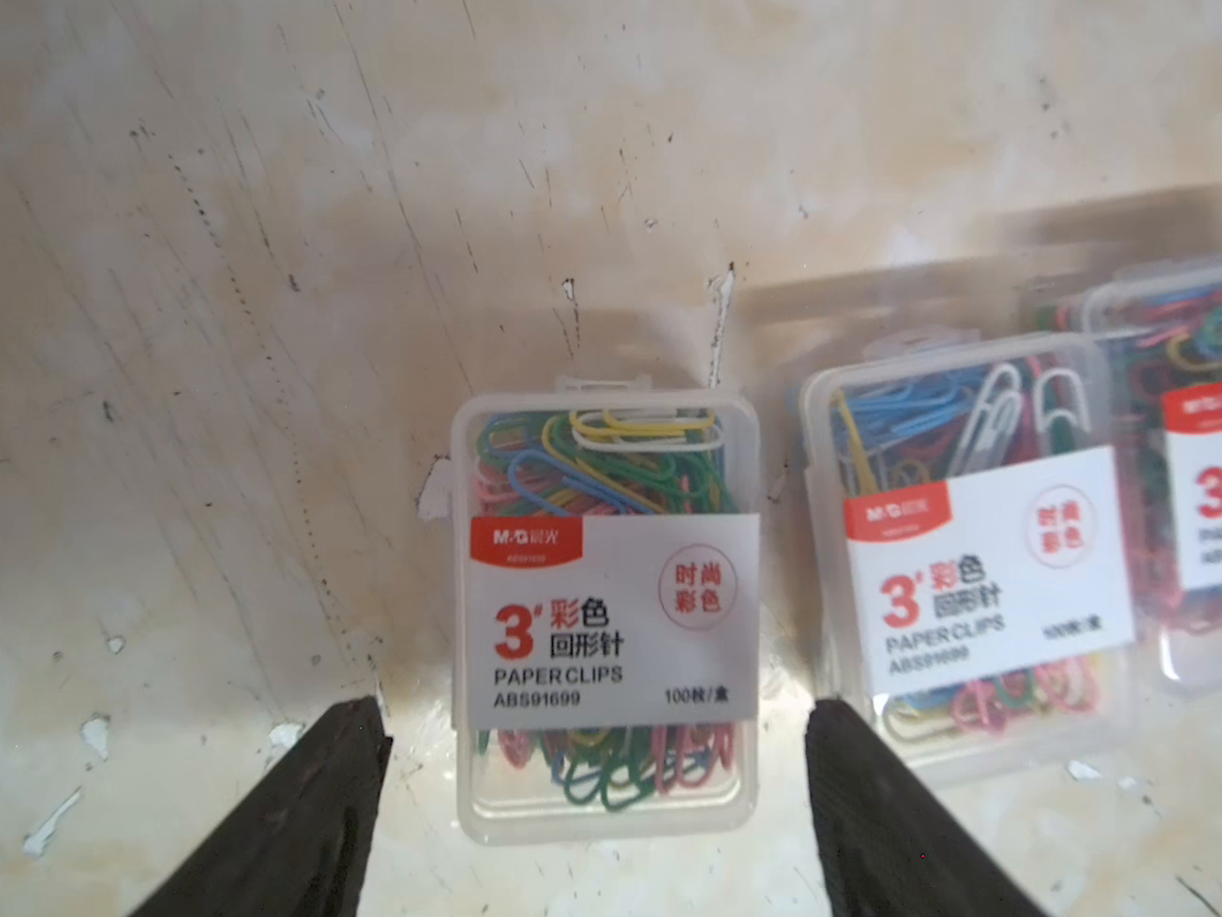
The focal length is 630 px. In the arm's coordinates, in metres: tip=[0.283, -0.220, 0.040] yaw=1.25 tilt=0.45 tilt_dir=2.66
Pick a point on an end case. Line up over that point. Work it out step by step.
End case: at (622, 599)
Where the gripper would land: (576, 725)
Error right in the picture ≈ 0.007 m
Error up in the picture ≈ 0.019 m
Picture right, in the arm's axes = (cos(yaw), sin(yaw)) = (cos(1.25), sin(1.25)) = (0.315, 0.949)
Picture up, in the arm's axes = (-sin(yaw), cos(yaw)) = (-0.949, 0.315)
Move = error right × picture right + error up × picture up = 0.007 × (0.315, 0.949) + 0.019 × (-0.949, 0.315) = (-0.016, 0.013) m
Goal = tip + move = (0.283, -0.220) + (-0.016, 0.013) = (0.267, -0.207) m
Length of the move = √((-0.016)² + 0.013²) = 0.021 m
Already lined up (within 0.02 m)? 0.021 ≥ 0.02, so no
